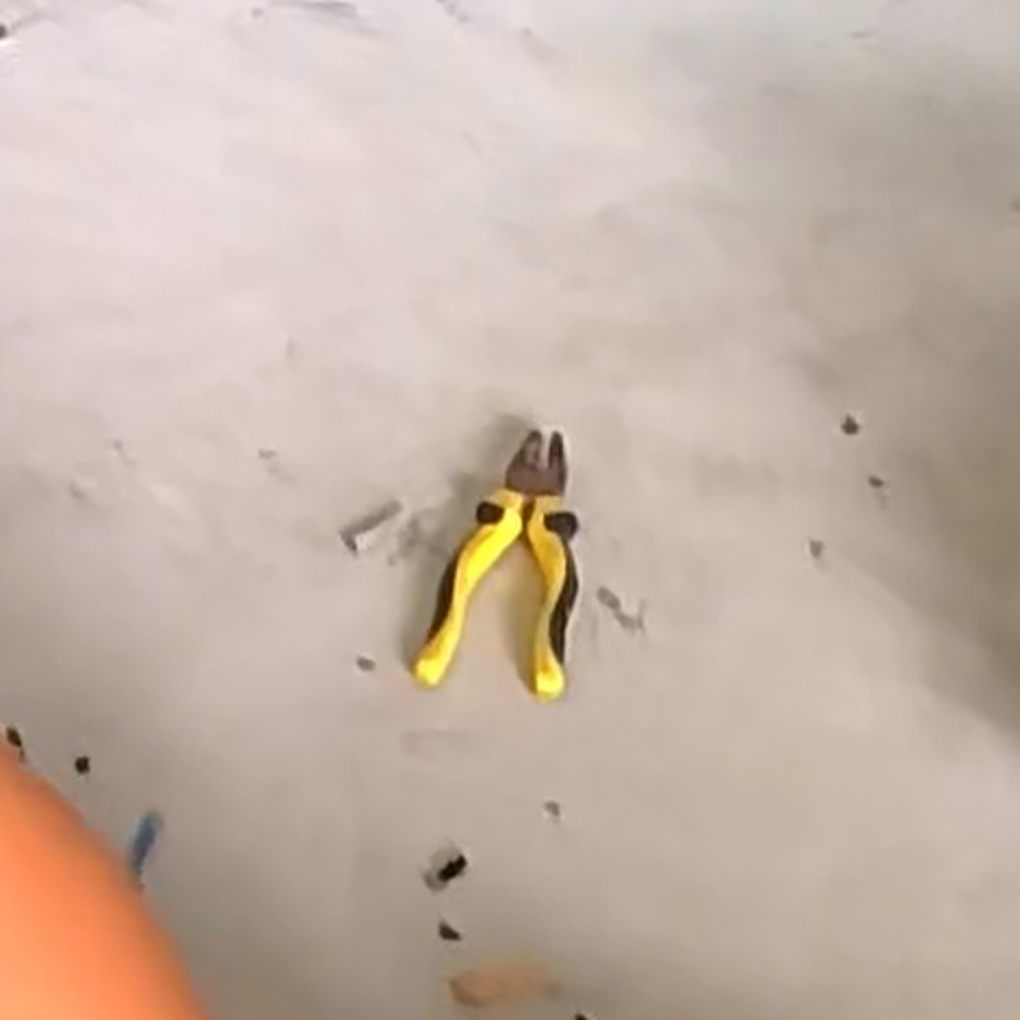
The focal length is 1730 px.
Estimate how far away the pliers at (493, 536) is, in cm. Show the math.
Edges: (561, 434), (528, 692)
Physical size parallel to the image plane ≈ 13.2 cm
Size in pixels = √((561 - 528)² + (692 - 434)²) = 260 px
Depth = focal length × physical size / size in pixels = 1730 × 13.2 / 260 = 87.8 cm
